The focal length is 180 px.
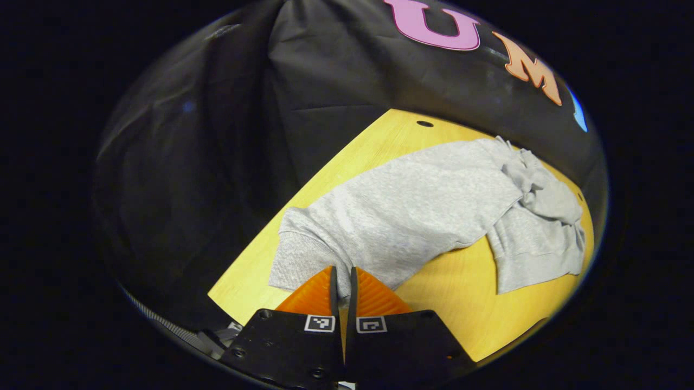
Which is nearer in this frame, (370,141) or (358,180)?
(358,180)

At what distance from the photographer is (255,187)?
0.502 metres

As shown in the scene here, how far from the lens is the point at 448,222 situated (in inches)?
6.69

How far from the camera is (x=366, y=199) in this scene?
0.666 feet

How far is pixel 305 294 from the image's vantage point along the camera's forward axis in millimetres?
91

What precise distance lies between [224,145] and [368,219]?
409 millimetres

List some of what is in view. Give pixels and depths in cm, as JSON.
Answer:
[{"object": "sleeve", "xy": [303, 254], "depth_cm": 14.5}]

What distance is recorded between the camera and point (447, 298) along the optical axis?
0.115 metres

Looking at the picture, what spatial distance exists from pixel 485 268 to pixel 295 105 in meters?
0.659

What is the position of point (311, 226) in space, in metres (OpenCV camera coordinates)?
(-0.035, 0.030, 0.165)

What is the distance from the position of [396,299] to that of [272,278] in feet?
0.344

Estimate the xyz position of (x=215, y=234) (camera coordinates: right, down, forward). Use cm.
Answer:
(-35.1, 10.6, 35.5)

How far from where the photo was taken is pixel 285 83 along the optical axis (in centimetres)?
42.0

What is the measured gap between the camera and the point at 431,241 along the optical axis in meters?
0.151

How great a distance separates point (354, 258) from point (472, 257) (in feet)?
0.424

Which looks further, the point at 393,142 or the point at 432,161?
the point at 393,142

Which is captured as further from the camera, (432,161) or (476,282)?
(432,161)

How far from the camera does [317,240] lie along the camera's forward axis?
0.504ft
